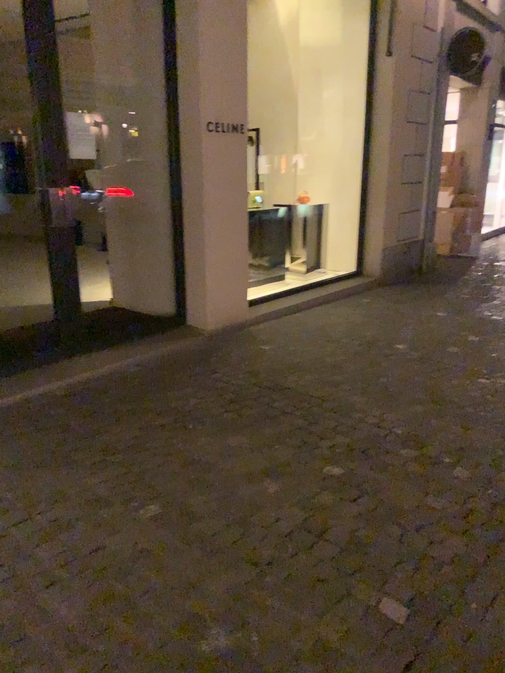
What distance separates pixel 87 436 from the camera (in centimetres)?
304

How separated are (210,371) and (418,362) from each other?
1595mm

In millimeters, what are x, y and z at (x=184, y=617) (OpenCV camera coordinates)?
(-222, 954, 1843)

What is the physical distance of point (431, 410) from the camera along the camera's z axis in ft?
11.4

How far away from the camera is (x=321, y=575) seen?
6.72ft

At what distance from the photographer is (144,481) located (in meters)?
2.63

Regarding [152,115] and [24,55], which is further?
[152,115]

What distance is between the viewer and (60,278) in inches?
153

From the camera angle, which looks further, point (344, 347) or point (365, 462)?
point (344, 347)

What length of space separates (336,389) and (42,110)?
2640 millimetres

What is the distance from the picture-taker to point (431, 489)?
2.61 m

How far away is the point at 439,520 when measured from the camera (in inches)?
93.7

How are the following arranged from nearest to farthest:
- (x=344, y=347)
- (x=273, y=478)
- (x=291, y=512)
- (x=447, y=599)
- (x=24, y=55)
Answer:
(x=447, y=599) → (x=291, y=512) → (x=273, y=478) → (x=24, y=55) → (x=344, y=347)

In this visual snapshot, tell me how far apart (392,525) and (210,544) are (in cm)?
76

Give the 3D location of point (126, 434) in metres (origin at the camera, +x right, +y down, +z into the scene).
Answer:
(-0.69, 0.58, 3.09)

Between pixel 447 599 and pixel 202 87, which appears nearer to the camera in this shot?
pixel 447 599

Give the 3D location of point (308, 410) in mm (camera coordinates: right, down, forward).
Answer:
(346, 498, 3430)

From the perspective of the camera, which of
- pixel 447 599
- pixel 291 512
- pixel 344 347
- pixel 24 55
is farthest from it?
pixel 344 347

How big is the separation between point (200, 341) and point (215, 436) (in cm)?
156

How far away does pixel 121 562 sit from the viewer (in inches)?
82.0

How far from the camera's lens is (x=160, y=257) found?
15.7 feet

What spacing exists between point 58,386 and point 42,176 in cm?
140

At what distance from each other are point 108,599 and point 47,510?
629 mm
